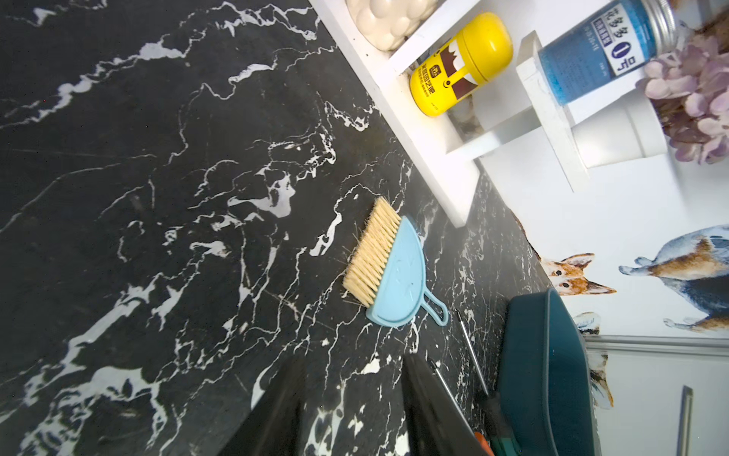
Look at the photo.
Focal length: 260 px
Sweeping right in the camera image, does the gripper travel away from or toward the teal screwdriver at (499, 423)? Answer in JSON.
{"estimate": "toward"}
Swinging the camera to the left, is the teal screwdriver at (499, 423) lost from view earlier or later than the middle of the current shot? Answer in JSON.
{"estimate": "earlier"}
